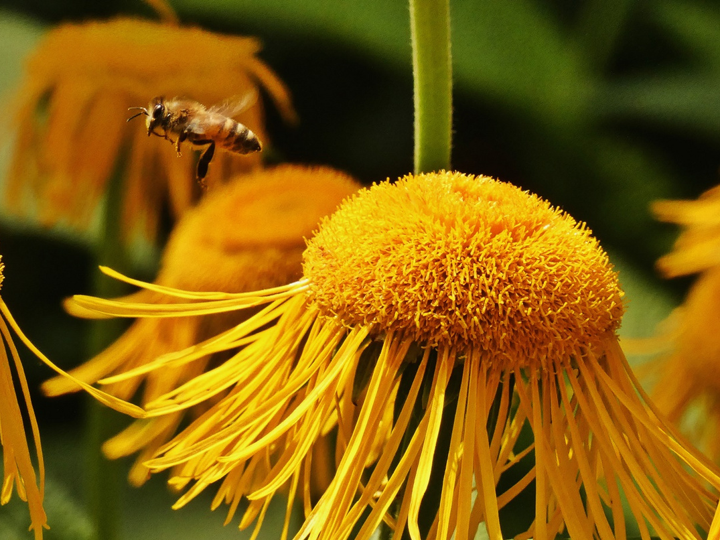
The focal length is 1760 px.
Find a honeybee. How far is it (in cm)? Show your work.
Pixel: (201, 126)
Edges: (129, 116), (257, 136)
Span in pixels = sqrt((257 - 129)^2 + (136 - 116)^2) = 130 px
Physical span: about 1.5 cm
Distance = focal length * physical span / span in pixels = 1760 * 1.5 / 130 = 20.3 cm
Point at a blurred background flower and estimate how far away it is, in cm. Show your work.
Pixel: (98, 110)
Edges: (10, 165), (260, 60)
Span in pixels = sqrt((260 - 10)^2 + (165 - 60)^2) = 271 px
Physical span: about 3.4 cm
Distance = focal length * physical span / span in pixels = 1760 * 3.4 / 271 = 22.1 cm
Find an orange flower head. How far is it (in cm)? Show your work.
Pixel: (443, 390)
Edges: (80, 299), (715, 472)
Span in pixels = sqrt((715 - 80)^2 + (472 - 299)^2) = 658 px
Physical span: about 5.9 cm
Distance = focal length * physical span / span in pixels = 1760 * 5.9 / 658 = 15.8 cm
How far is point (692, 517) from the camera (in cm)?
16.2
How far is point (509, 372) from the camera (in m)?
0.159
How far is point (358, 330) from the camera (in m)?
0.159
